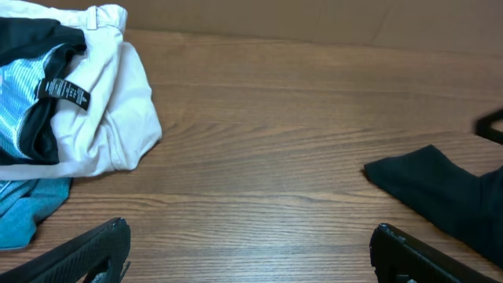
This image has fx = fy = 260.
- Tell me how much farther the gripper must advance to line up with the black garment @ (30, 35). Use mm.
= 260
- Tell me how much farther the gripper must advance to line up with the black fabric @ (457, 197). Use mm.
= 236
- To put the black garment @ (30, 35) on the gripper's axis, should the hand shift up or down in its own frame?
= up
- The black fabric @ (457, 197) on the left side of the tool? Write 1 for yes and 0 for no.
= 0
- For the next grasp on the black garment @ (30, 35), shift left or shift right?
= left
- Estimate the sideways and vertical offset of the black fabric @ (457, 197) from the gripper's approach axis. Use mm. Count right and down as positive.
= 309, 171
